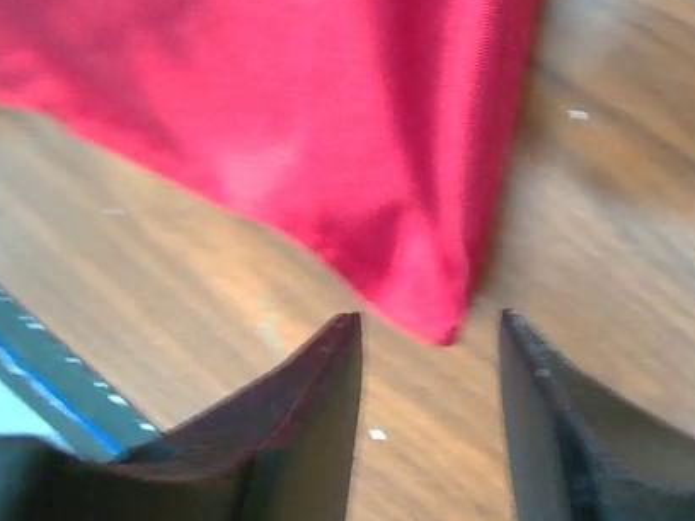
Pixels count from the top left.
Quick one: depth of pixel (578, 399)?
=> Close to 9.2 cm.
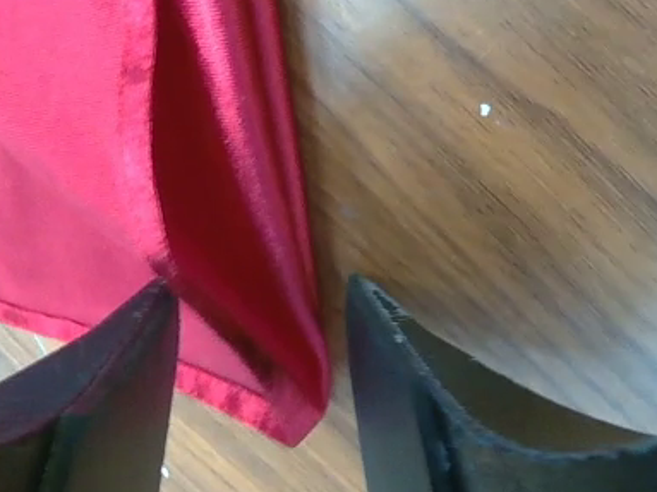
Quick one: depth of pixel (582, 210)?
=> Close to 12.4 cm.
